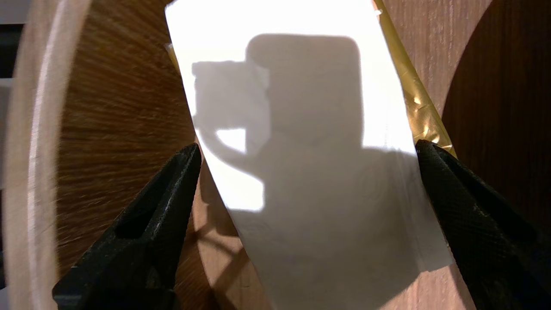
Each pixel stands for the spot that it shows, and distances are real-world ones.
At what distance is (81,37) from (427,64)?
16.7cm

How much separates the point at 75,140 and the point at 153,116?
0.04 meters

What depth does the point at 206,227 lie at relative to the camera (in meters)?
0.19

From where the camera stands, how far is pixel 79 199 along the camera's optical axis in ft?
0.35

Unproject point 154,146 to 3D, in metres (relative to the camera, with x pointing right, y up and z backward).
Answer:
(-0.065, 0.005, -0.146)

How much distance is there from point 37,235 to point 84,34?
7.3 centimetres

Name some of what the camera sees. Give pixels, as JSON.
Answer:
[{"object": "gold-edged white sheet", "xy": [301, 86]}]

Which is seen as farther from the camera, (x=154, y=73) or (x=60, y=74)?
(x=154, y=73)

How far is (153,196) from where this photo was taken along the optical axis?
0.08m

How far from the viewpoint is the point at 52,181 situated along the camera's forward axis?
3.83 inches

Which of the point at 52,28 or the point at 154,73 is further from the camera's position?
the point at 154,73

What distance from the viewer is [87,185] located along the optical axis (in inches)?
4.33

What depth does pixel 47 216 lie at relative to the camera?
0.10 meters

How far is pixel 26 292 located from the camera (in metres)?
0.10

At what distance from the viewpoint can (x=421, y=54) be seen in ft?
0.51

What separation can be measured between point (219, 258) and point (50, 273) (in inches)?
4.11

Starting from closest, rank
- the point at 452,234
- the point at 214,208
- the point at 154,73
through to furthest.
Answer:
the point at 452,234 → the point at 154,73 → the point at 214,208

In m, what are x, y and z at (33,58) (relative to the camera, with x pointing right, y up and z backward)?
(-0.084, 0.034, -0.094)
